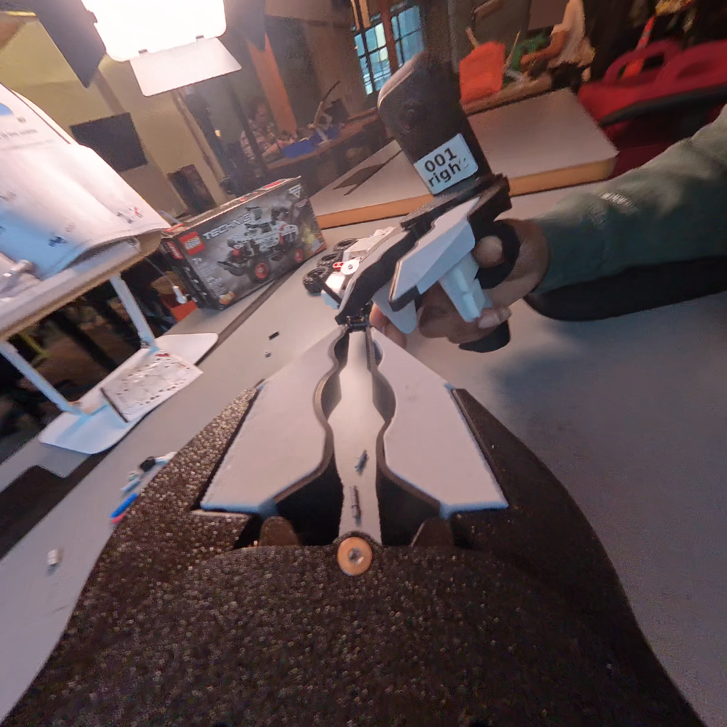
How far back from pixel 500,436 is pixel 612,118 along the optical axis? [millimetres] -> 606 mm
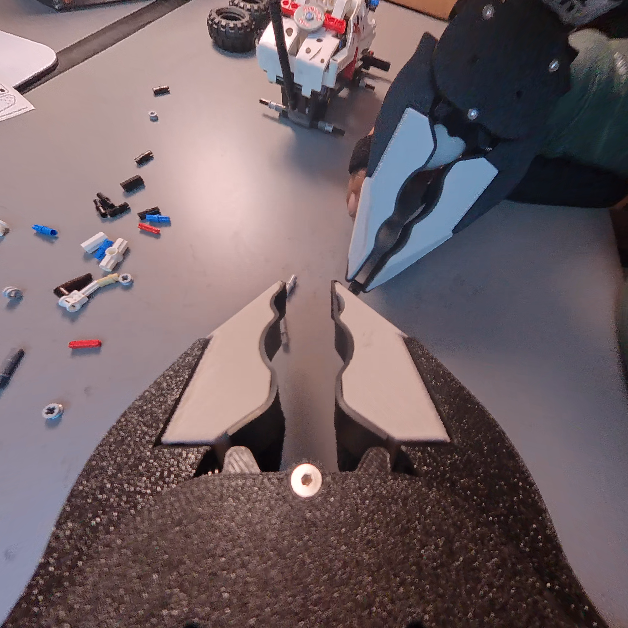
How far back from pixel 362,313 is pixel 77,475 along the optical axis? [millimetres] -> 23 mm
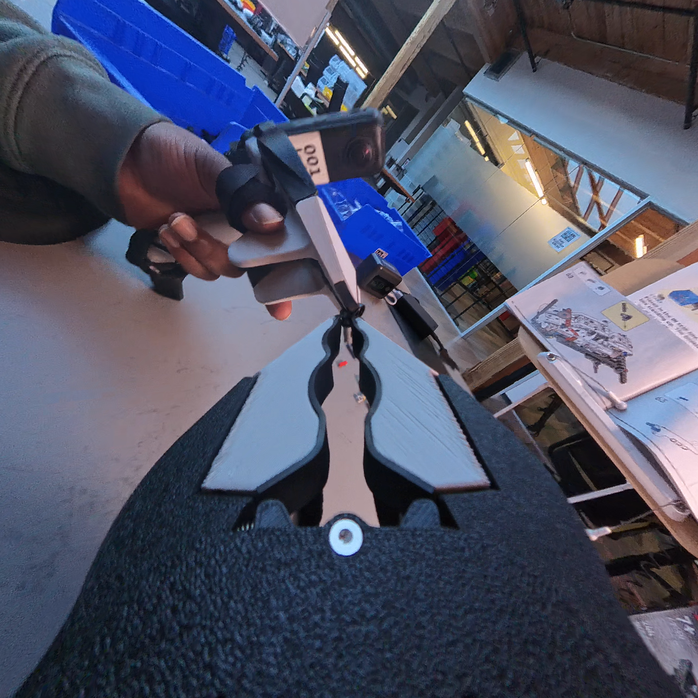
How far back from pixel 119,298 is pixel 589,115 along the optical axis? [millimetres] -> 3466 mm
